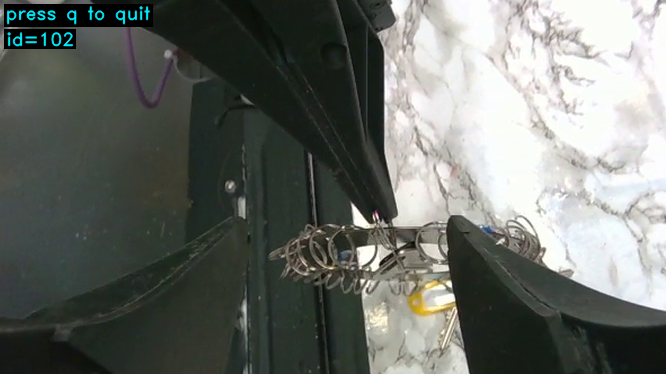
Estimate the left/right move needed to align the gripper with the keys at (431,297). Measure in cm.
right 5.7

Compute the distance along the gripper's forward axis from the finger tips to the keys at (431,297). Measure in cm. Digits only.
5.8

